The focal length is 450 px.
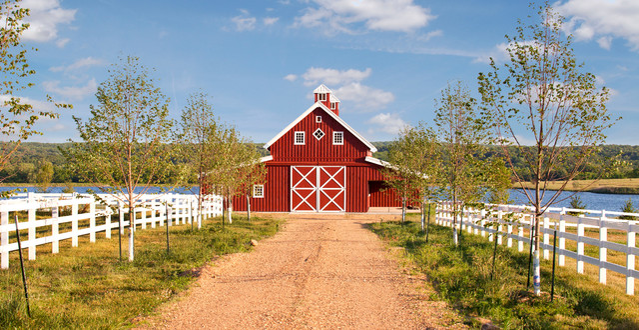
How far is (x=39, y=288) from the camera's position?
325 inches

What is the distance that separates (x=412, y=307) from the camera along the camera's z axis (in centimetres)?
768

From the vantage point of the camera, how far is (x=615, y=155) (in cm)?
833

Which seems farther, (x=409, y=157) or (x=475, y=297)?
(x=409, y=157)

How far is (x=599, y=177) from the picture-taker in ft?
27.5

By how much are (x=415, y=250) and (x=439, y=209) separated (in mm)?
9738

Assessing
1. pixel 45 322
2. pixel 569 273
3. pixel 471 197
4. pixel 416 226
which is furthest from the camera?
pixel 416 226

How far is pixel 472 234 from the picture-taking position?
60.1ft

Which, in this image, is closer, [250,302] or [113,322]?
[113,322]

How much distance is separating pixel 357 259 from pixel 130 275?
583 centimetres

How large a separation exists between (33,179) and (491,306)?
42.3m

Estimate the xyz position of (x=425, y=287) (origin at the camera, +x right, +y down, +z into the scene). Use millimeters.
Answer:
(2143, 2465, 9156)

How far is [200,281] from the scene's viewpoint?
368 inches

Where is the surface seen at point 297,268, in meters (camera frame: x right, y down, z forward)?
(-0.54, 2.48, 10.91)

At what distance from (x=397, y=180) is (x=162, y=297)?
16.8 metres

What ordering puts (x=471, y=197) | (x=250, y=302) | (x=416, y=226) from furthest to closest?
(x=416, y=226) > (x=471, y=197) > (x=250, y=302)

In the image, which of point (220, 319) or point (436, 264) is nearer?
point (220, 319)

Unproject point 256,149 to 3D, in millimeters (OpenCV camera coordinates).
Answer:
(-3952, -965, 28312)

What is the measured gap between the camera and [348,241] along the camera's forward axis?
53.8 feet

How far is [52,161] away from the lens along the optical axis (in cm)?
4331

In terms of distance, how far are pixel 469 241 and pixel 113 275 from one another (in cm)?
1140

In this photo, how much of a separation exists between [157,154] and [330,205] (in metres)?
21.1

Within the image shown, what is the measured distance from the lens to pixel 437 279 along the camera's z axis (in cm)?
984
